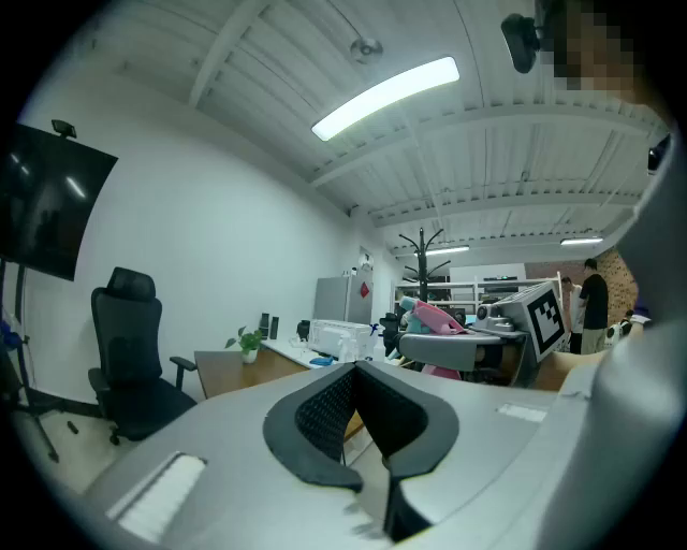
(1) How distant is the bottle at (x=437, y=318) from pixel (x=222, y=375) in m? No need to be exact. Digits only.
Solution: 0.92
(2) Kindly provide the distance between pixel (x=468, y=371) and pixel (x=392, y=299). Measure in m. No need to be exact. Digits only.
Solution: 3.84
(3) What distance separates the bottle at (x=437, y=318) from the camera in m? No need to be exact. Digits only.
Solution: 0.17
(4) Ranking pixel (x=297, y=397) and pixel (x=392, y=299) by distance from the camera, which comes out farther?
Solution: pixel (x=392, y=299)
